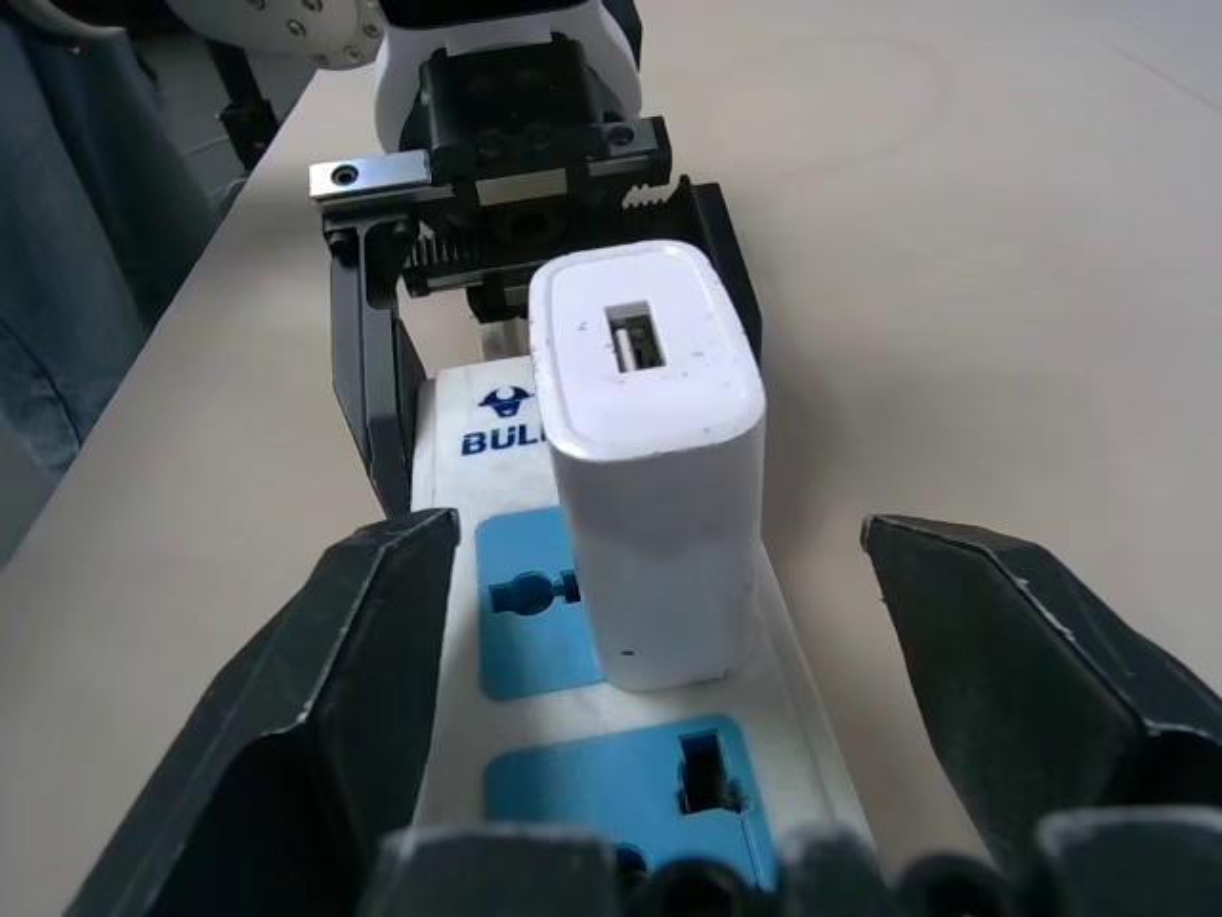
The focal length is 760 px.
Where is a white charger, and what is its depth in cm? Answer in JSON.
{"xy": [646, 373], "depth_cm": 8.5}
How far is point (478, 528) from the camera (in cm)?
12.2
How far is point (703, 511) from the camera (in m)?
0.083
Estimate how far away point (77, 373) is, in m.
0.729
